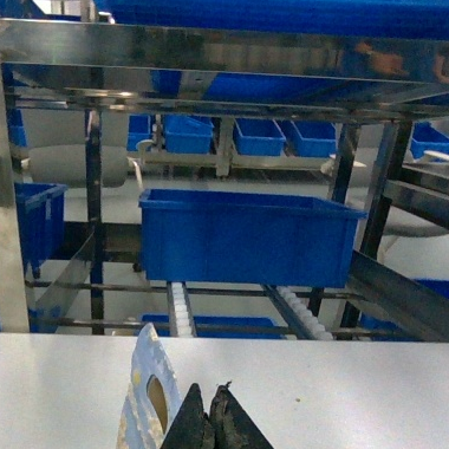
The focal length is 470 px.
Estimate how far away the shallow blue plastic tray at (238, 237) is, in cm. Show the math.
Actual size: about 43.8 cm
Opposite edges: (142, 234), (352, 242)
Size in pixels = sqrt((352 - 142)^2 + (242 - 234)^2) = 210 px
Distance from the camera = focal length * actual size / size in pixels = 470 * 43.8 / 210 = 98.0 cm
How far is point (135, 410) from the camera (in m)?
0.350
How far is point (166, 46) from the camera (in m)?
0.435
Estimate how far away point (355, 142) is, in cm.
113.3
